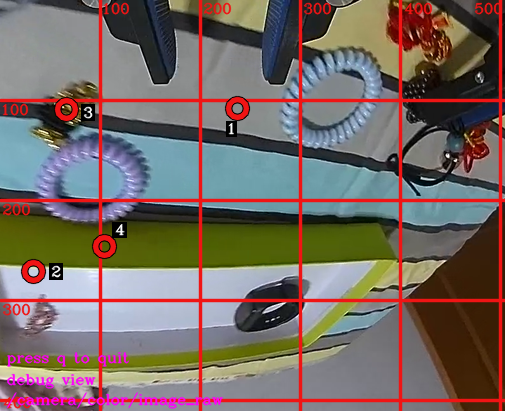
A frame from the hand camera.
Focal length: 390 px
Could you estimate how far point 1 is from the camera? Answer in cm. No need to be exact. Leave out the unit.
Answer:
17
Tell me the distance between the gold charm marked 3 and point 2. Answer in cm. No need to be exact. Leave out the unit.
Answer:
13
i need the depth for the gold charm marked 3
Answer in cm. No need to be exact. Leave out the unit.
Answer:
14
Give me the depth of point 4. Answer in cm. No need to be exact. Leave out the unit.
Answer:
18
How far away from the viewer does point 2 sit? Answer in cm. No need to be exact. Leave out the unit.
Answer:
21
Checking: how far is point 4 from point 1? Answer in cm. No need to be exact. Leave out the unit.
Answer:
9
